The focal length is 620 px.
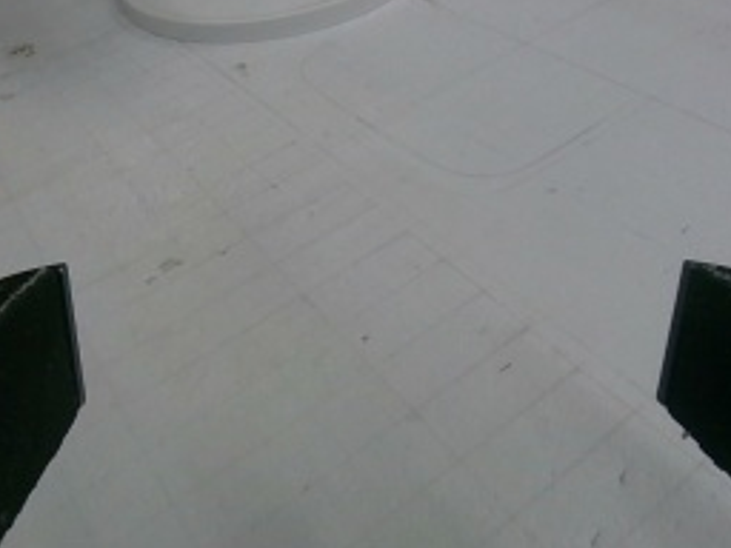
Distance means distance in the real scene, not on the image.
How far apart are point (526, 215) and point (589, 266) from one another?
32 millimetres

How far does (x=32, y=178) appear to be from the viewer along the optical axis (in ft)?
0.911

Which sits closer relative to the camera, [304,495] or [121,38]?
[304,495]

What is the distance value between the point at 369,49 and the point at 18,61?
0.217 m

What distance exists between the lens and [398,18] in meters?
0.352

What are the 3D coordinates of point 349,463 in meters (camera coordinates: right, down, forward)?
(-0.005, 0.054, 0.176)

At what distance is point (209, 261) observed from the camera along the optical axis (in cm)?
23.4

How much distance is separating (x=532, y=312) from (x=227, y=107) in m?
0.184

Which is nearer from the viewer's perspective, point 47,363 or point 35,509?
point 47,363

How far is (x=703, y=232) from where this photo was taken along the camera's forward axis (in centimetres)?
22.7

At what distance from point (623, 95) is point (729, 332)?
0.230 meters

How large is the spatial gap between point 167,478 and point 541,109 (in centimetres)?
21.6

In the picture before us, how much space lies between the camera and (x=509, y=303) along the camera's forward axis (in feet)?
0.693

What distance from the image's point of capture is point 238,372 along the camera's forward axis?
199 millimetres

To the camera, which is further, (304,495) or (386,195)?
(386,195)

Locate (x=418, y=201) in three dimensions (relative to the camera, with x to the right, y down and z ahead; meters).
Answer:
(0.020, -0.029, 0.248)

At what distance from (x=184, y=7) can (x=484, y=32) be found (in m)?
0.179

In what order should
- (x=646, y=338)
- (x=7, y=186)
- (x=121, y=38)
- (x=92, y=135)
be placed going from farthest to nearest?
1. (x=121, y=38)
2. (x=92, y=135)
3. (x=7, y=186)
4. (x=646, y=338)

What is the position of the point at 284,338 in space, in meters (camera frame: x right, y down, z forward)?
(-0.028, 0.021, 0.207)

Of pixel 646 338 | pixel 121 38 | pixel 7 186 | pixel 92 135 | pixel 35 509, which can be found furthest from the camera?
pixel 121 38

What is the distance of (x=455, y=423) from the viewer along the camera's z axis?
18.3 centimetres

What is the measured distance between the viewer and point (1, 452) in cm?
6.7

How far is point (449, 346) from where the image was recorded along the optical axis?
0.660 ft
